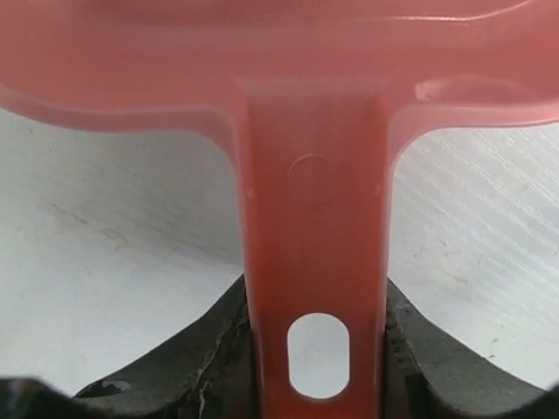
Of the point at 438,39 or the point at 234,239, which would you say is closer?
the point at 438,39

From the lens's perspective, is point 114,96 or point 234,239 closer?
point 114,96

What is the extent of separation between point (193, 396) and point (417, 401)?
32 mm

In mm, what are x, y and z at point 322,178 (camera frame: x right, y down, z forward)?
(7, -5, 94)

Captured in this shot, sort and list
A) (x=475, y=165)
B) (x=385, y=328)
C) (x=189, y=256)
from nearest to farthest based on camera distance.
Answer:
1. (x=385, y=328)
2. (x=475, y=165)
3. (x=189, y=256)

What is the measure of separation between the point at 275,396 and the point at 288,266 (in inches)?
1.22

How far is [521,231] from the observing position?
0.476 ft

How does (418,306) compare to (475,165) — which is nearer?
(475,165)

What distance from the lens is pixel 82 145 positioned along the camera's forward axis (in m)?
0.138

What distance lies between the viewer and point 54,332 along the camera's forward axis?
0.601ft

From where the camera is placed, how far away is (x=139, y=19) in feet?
0.372

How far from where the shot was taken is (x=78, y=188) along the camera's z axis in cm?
14.6

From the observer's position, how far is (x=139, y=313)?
0.175m

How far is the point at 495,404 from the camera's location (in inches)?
2.35

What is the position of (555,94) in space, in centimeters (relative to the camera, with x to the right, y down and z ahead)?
(4.7, -2.0, 8.9)

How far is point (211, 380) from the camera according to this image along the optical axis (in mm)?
83

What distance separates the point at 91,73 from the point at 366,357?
0.249 ft

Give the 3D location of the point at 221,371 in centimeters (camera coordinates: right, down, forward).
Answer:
(-0.9, 2.7, 9.0)

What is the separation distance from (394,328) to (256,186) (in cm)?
3.8

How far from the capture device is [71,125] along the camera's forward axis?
99 millimetres

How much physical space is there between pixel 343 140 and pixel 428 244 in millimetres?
70

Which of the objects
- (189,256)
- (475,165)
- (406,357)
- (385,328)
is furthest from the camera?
(189,256)
